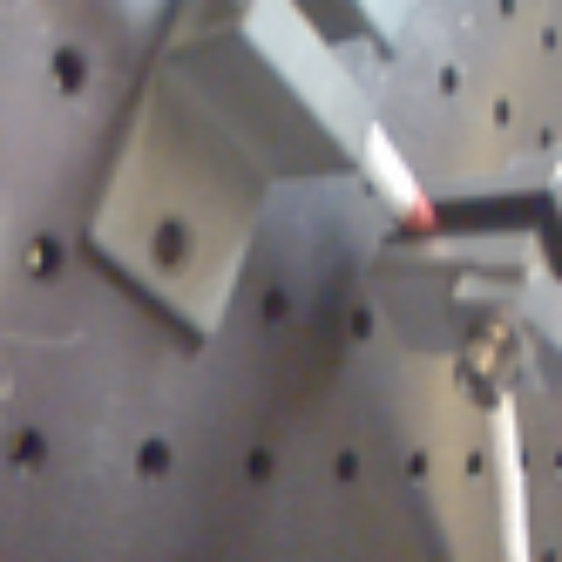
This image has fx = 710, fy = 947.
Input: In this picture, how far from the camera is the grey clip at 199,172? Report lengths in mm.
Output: approx. 123 millimetres
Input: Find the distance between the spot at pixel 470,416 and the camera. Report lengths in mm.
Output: approx. 179 millimetres
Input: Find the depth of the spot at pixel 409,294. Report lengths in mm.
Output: approx. 127 millimetres
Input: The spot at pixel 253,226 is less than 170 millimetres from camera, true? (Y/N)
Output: Y
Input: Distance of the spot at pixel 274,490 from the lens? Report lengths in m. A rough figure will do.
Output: approx. 0.14 metres
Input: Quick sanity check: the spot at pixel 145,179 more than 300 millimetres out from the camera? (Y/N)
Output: N
